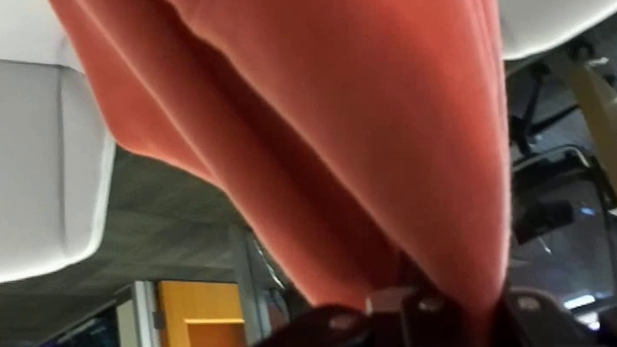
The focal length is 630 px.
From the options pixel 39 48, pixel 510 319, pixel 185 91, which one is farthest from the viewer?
pixel 39 48

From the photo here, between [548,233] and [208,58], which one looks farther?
[548,233]

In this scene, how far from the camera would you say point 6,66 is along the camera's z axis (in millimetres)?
1293

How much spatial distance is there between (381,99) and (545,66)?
2.694 meters

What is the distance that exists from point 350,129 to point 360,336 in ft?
0.132

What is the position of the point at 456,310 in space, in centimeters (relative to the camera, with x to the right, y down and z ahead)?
(3.0, 2.8, 12.5)

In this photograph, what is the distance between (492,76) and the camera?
130 millimetres

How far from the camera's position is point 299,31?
121 millimetres

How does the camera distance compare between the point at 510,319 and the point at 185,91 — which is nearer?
the point at 510,319

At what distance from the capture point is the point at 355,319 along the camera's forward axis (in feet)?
0.391

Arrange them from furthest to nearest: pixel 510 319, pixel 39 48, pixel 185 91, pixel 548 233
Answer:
1. pixel 548 233
2. pixel 39 48
3. pixel 185 91
4. pixel 510 319

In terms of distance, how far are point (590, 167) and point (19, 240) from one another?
209.5cm

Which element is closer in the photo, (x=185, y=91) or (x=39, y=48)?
(x=185, y=91)

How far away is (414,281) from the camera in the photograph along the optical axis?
0.460 ft

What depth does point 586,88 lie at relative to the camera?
8.128 ft

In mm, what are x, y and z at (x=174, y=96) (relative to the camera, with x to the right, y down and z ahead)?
(-30, -17, 144)

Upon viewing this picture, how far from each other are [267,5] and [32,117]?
4.215ft

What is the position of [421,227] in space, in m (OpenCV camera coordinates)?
(0.023, 0.011, 0.128)

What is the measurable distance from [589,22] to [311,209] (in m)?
0.815

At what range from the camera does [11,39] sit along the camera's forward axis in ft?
4.028

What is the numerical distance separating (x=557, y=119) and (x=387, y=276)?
278.6cm

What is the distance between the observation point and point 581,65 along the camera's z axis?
2508 millimetres

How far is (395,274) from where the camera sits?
0.147 metres
